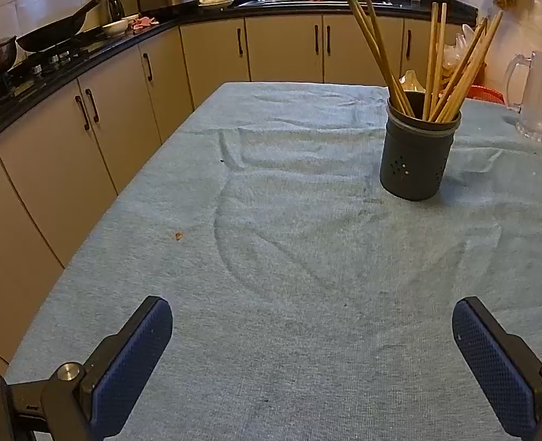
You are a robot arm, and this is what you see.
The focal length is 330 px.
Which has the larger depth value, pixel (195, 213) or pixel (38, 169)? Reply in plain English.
Looking at pixel (195, 213) and pixel (38, 169), the one further back is pixel (38, 169).
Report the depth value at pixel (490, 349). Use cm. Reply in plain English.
Relative to the camera, pixel (490, 349) sits at a depth of 7.6 centimeters.
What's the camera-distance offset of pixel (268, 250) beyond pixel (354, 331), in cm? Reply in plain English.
The front-to-back separation from pixel (354, 331) back to pixel (268, 250) is 7.2 centimeters.
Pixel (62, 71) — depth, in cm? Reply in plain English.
Relative to the camera, pixel (62, 71) sits at a depth of 87.4 centimeters.
